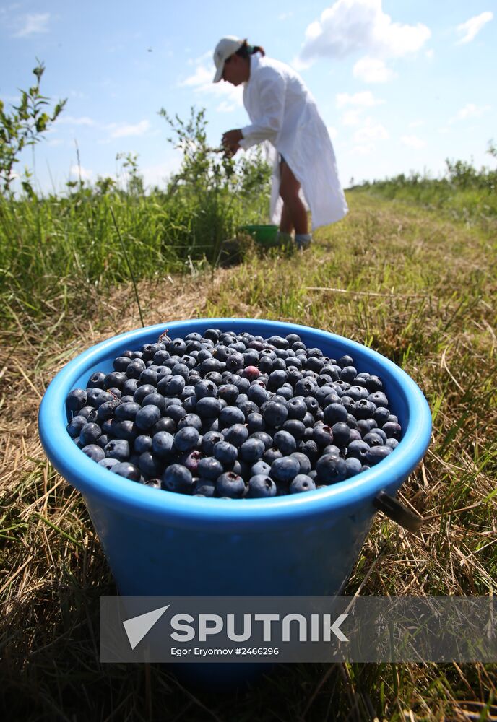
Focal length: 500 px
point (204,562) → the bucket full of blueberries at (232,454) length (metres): 0.069
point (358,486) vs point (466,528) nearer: point (358,486)
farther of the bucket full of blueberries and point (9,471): point (9,471)
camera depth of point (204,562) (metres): 0.302
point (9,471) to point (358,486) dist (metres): 0.346
